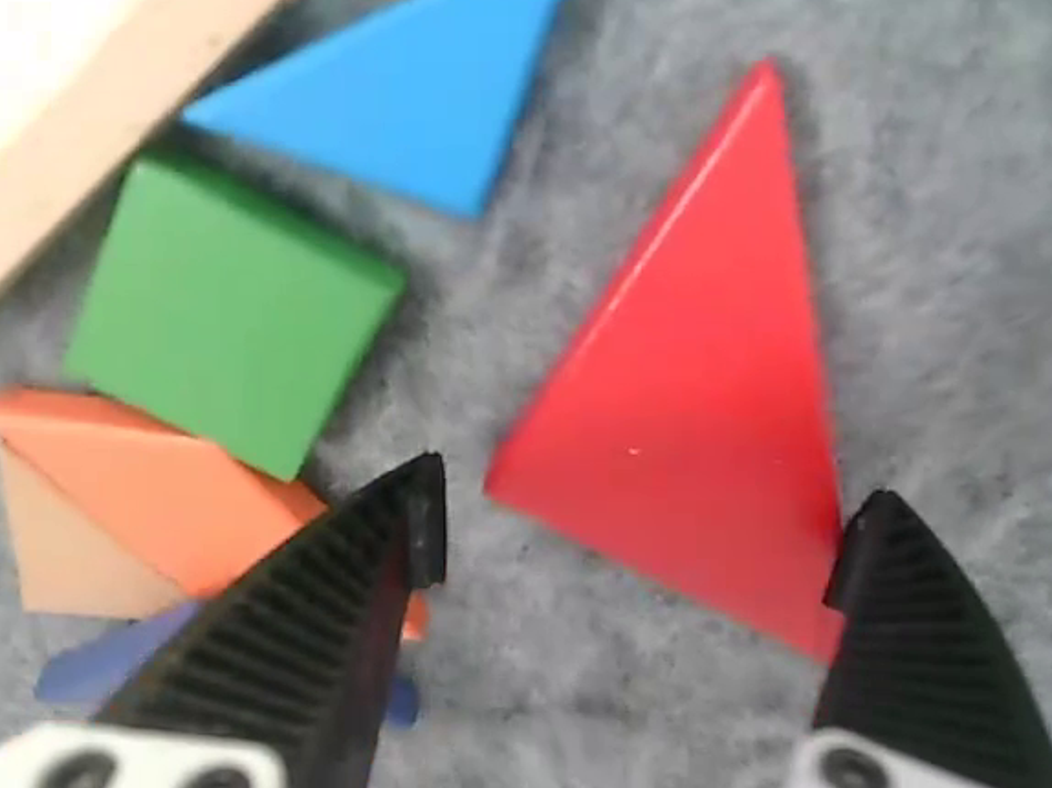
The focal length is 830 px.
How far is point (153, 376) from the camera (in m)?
0.116
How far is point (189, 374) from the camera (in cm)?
11.6
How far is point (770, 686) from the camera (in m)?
0.150
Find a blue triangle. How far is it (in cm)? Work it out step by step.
Location: (404, 83)
Opposite edges: (380, 9), (481, 208)
Size in the image = √((481 − 380)² + (208 − 9)²) = 223 px
Real size ≈ 2.5 cm
Depth = focal length × real size ÷ size in the image = 830 × 2.5 ÷ 223 = 9.3 cm
